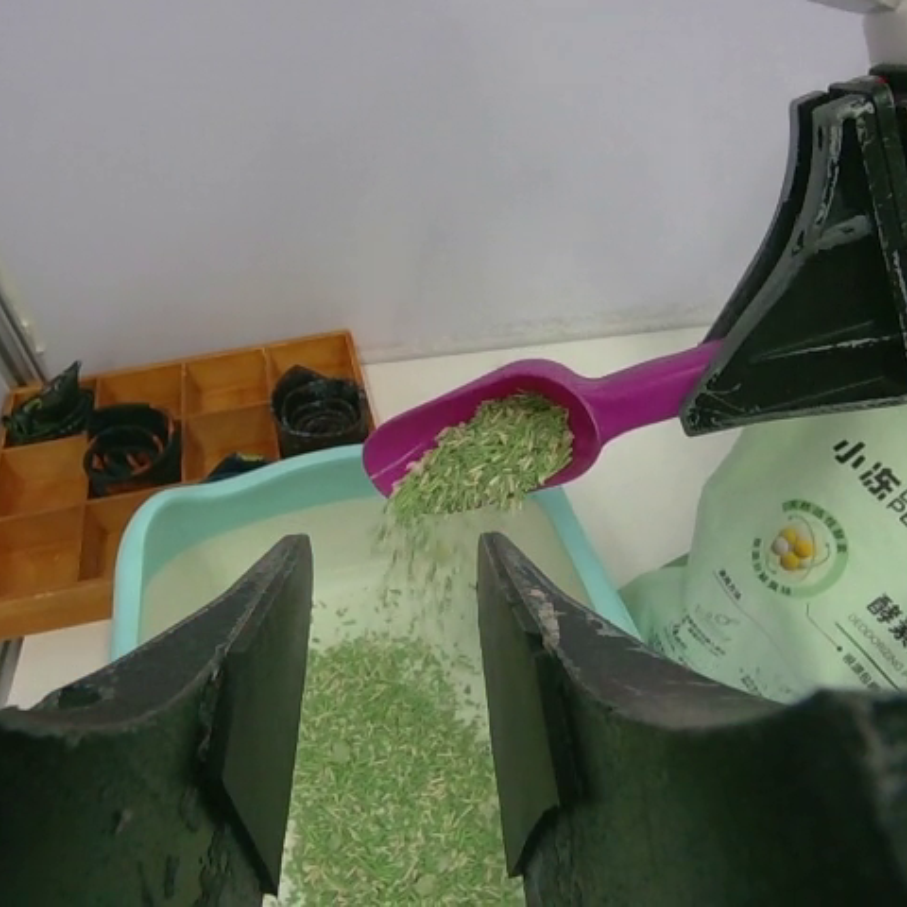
Input: Could the gripper sweep through the whole right half of the photo and hit the part of the bag @ (838, 567)?
Output: Yes
Input: The scoop @ (624, 401) would end up on which side, left or right, if the picture were turned through 360°?
Output: Right
